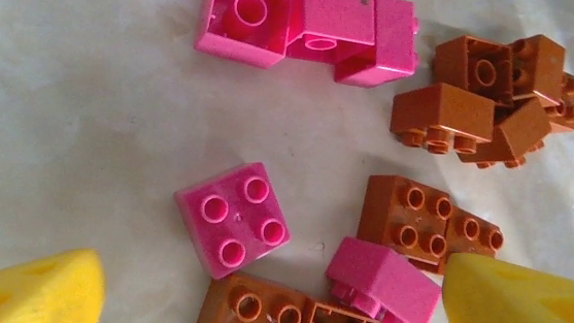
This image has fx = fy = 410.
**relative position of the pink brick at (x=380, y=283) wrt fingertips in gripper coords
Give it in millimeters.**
Right 39 mm, down 45 mm and forward 39 mm

